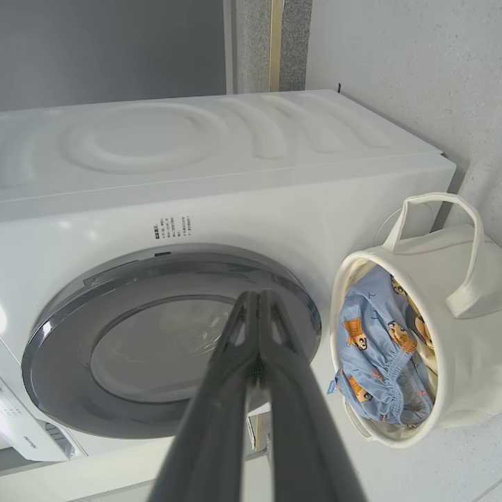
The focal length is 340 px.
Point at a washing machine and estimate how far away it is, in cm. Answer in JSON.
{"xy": [58, 242], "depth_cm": 42.2}
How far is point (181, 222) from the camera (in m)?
0.45
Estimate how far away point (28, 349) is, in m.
0.47
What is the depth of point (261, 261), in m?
0.49
